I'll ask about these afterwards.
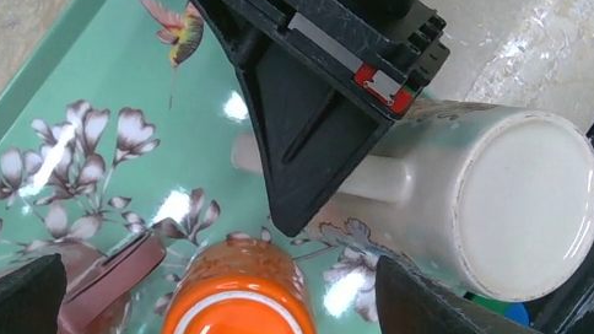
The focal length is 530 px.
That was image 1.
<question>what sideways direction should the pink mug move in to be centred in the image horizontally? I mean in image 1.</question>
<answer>right</answer>
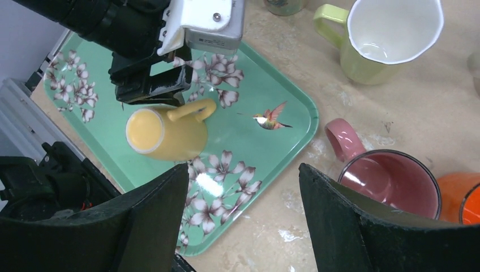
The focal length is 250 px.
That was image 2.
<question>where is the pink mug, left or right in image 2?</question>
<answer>right</answer>
